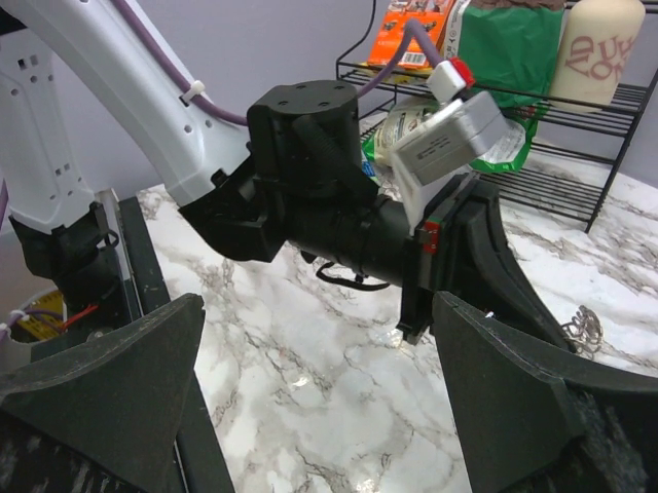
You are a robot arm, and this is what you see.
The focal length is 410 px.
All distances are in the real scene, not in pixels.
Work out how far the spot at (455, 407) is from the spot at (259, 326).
37.7 centimeters

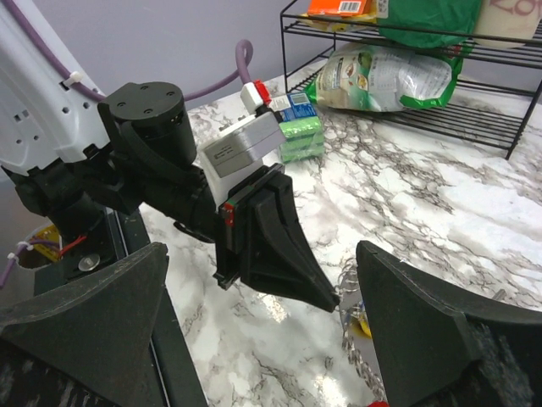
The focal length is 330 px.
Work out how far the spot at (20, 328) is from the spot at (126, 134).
20.5 centimeters

